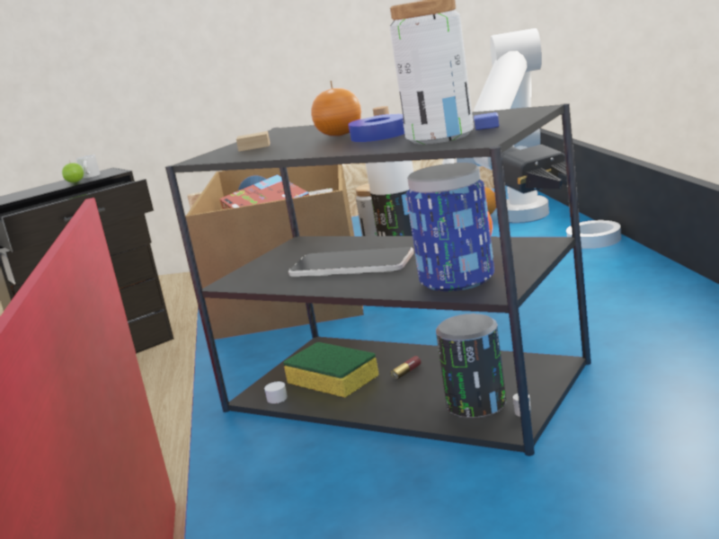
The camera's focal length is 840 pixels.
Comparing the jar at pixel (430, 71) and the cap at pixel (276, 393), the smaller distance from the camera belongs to the jar.
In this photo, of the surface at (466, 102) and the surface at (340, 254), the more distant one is the surface at (340, 254).
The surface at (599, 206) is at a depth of 169.0 centimeters.
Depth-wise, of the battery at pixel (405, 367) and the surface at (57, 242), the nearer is the battery at pixel (405, 367).
